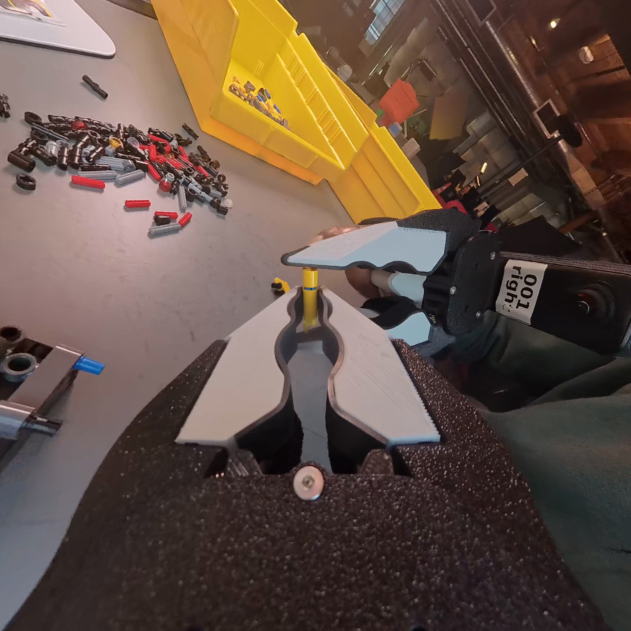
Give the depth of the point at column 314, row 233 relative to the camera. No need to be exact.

34 cm

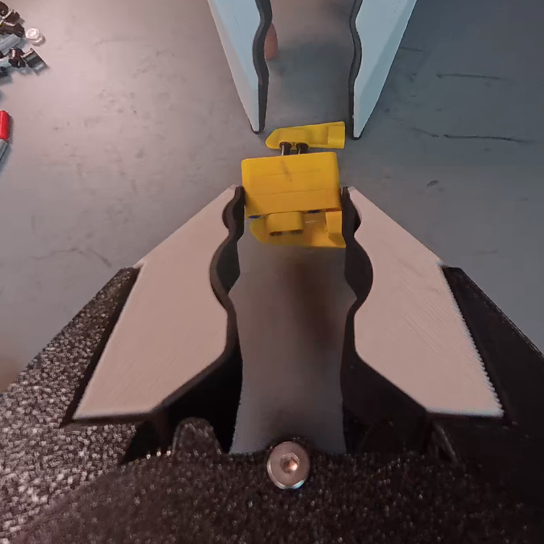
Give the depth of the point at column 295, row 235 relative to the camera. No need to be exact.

15 cm

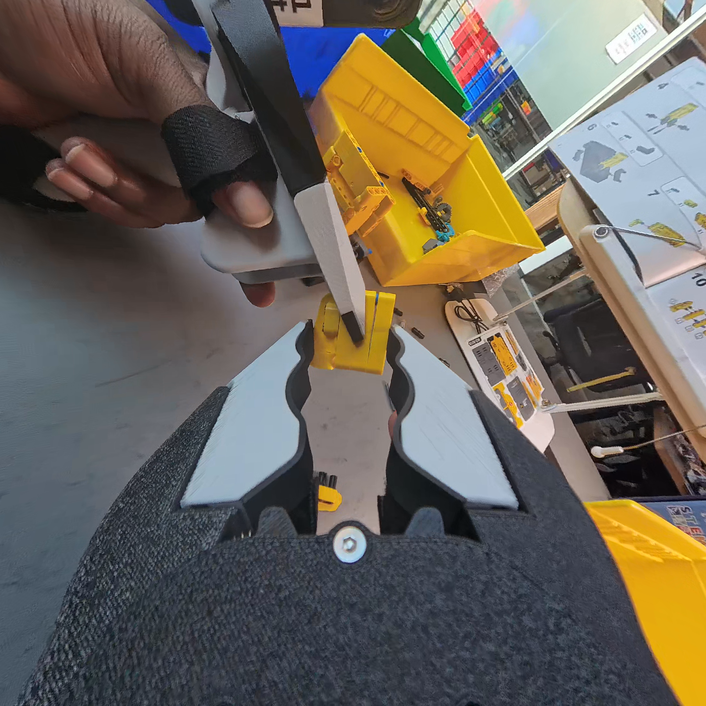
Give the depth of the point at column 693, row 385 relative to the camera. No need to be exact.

25 cm

